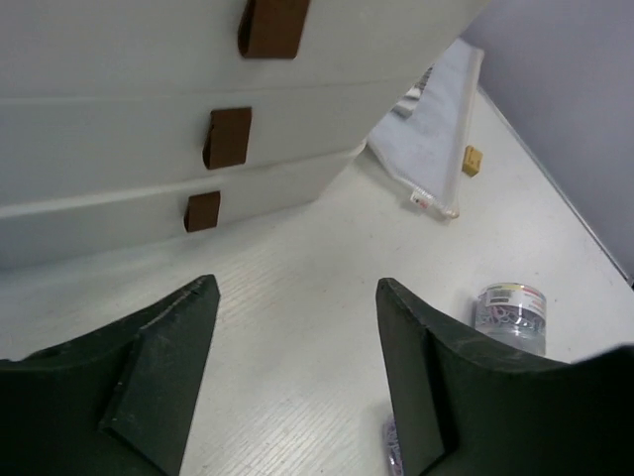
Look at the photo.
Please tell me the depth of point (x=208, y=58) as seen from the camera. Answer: I'd say 5.7 in.
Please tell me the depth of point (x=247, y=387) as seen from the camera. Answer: I'd say 10.8 in.
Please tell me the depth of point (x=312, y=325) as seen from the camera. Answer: I'd say 12.3 in.
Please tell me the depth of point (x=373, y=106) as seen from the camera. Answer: I'd say 9.5 in.
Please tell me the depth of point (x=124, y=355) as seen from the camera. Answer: I'd say 3.1 in.
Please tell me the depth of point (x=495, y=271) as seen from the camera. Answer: I'd say 16.6 in.
